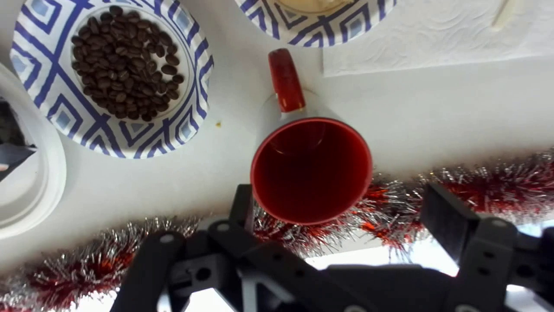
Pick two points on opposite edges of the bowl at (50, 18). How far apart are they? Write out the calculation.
Actual span ≈ 14.8 cm
Edge pixels: (19, 79), (208, 79)
Apparent span = 208 - 19 = 189 px
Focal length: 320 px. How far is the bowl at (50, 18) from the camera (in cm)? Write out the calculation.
Distance = focal length × actual span / apparent span = 320 × 14.8 / 189 = 25.1 cm
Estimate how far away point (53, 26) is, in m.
0.25
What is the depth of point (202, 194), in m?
0.36
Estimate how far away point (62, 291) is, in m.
0.36
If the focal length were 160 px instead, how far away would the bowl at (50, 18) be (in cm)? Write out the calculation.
Distance = focal length × actual span / apparent span = 160 × 14.8 / 189 = 12.5 cm
